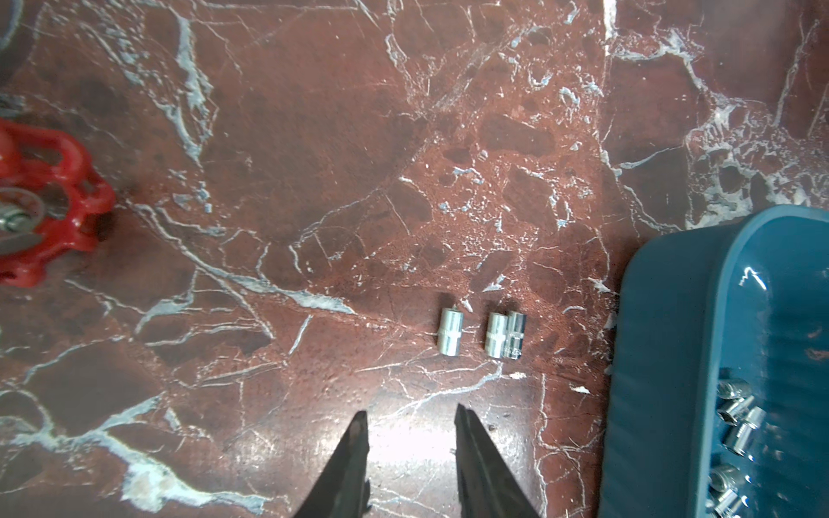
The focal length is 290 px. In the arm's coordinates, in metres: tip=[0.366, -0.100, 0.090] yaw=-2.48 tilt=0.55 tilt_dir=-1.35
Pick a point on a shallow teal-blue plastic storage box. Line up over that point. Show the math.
Shallow teal-blue plastic storage box: pixel (695, 277)
Going straight down, the gripper lands at: (380, 355)
Error right in the picture ≈ 0.158 m
Error up in the picture ≈ 0.042 m
Picture right, in the arm's axes = (cos(yaw), sin(yaw)) = (cos(-2.48), sin(-2.48)) = (-0.789, -0.614)
Picture up, in the arm's axes = (-sin(yaw), cos(yaw)) = (0.614, -0.789)
Move = error right · picture right + error up · picture up = 0.158 · (-0.789, -0.614) + 0.042 · (0.614, -0.789) = (-0.099, -0.130) m
Target = tip + move = (0.366, -0.100) + (-0.099, -0.130) = (0.267, -0.230) m
Length of the move = √((-0.099)² + (-0.130)²) = 0.163 m
Lined up before moving (within 0.02 m)? 0.163 ≥ 0.02, so no
